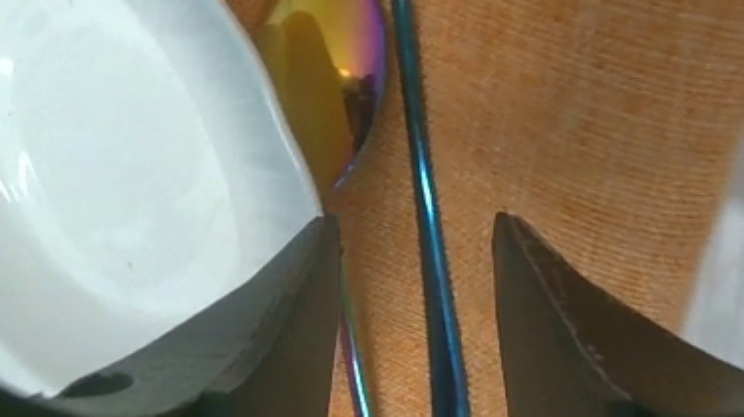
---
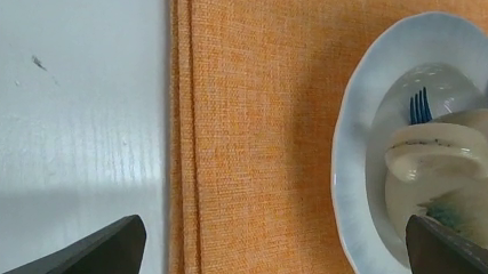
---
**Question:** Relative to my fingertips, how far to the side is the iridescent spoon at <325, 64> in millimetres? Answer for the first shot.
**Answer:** left by 22

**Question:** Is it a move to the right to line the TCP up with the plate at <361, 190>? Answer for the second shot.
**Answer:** Yes

